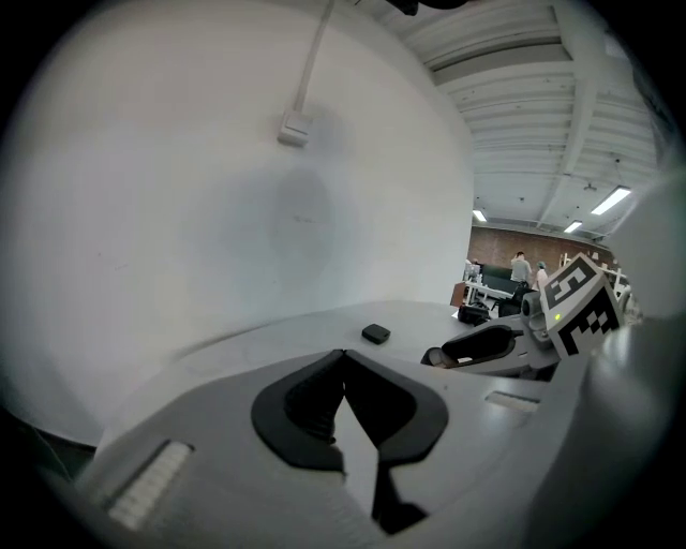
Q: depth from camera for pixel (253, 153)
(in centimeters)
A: 33.8 cm
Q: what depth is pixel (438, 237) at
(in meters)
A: 0.996 m
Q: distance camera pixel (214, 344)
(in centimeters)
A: 32.4 cm
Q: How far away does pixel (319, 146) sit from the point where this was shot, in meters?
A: 0.432 m
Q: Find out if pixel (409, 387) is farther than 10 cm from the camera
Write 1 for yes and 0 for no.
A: 0
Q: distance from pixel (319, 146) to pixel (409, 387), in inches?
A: 23.7 in
